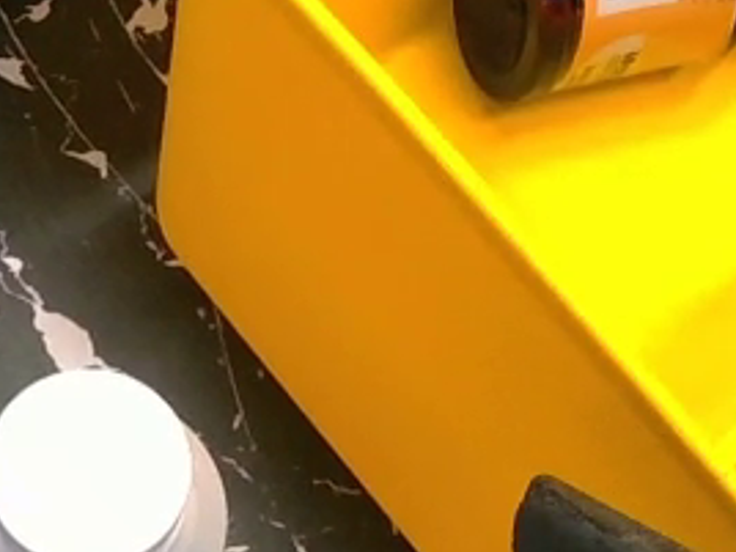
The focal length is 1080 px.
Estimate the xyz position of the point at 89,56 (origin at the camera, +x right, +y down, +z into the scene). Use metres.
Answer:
(-0.074, -0.058, 0.283)

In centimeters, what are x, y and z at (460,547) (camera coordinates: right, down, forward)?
(1.9, 5.6, 22.3)

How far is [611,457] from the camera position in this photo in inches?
6.11

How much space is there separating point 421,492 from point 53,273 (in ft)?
0.343

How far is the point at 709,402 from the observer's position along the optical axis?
0.283 metres

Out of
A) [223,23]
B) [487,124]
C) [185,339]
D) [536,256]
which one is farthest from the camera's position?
[487,124]

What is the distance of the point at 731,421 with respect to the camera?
0.282 meters

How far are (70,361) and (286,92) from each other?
0.361 ft

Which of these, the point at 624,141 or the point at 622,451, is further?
the point at 624,141

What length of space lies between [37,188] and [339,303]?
0.106 metres

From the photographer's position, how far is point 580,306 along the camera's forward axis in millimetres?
143

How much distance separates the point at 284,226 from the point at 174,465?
0.064 m

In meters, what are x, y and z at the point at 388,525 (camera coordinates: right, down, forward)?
(0.005, 0.059, 0.253)

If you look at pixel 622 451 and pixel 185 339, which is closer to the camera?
pixel 622 451

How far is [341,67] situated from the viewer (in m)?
0.151

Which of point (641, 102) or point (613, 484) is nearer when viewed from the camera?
point (613, 484)

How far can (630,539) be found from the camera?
4.78 inches

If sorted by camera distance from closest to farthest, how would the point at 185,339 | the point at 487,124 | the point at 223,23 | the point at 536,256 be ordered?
the point at 536,256 < the point at 223,23 < the point at 185,339 < the point at 487,124

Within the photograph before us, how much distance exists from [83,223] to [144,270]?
1.9cm

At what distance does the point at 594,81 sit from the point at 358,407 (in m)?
0.121

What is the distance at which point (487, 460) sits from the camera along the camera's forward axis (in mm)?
186

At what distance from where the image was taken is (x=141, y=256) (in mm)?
264

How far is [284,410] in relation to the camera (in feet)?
0.844
